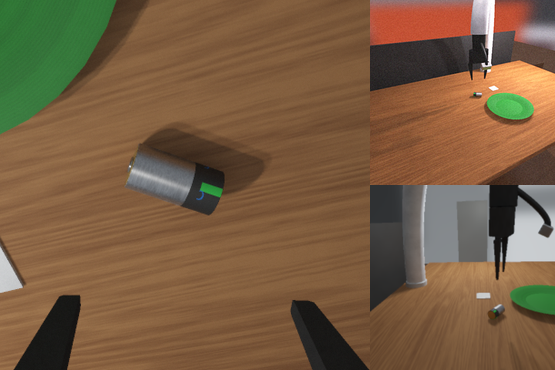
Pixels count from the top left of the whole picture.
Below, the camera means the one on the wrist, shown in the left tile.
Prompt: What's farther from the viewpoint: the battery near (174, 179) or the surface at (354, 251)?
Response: surface at (354, 251)

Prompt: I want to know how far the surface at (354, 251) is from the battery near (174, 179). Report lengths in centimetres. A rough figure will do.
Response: 13

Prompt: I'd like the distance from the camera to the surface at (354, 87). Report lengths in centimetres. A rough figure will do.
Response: 22

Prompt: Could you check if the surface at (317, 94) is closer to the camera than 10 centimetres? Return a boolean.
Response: False

